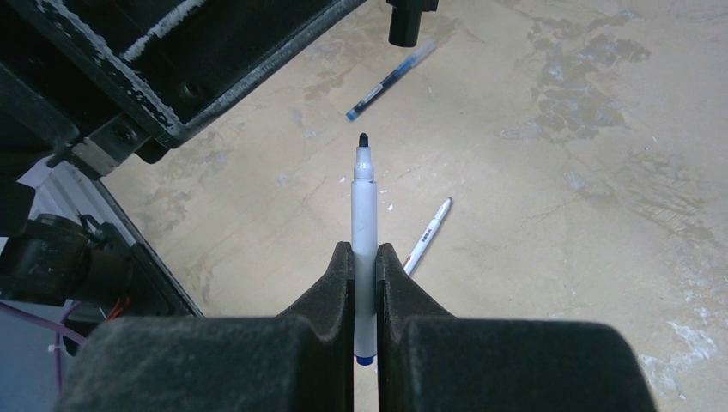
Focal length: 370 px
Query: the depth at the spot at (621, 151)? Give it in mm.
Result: Somewhere near 352 millimetres.
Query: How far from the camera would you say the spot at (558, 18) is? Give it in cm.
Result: Estimated at 42.9 centimetres.
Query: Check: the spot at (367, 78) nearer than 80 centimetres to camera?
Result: Yes
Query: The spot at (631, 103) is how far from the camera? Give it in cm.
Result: Around 36.6 centimetres.
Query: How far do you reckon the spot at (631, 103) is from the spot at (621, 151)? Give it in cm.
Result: 5.6 centimetres or so.
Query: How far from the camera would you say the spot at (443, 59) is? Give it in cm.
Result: It's about 45.8 centimetres away.
